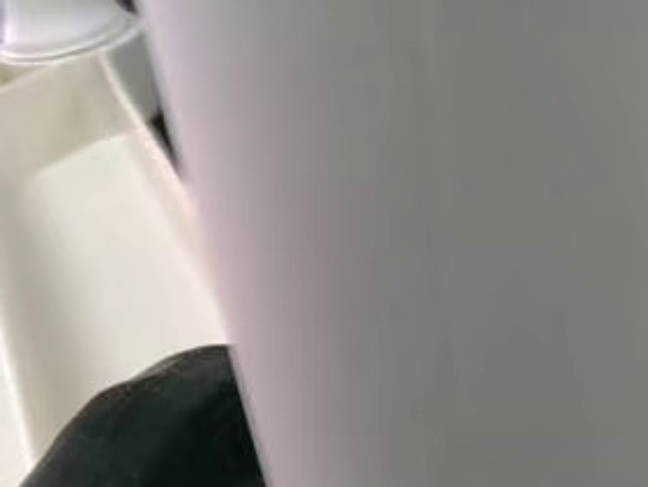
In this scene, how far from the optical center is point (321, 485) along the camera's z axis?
0.068 m

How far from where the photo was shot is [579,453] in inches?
2.51

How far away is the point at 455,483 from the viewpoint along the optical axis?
6.2cm

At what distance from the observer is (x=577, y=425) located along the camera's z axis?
0.063m

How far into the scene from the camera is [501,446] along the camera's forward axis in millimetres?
62

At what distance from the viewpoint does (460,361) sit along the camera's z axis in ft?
0.197

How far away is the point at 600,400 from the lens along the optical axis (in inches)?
2.45

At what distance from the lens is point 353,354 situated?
2.43 inches

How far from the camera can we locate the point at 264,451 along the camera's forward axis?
0.075m
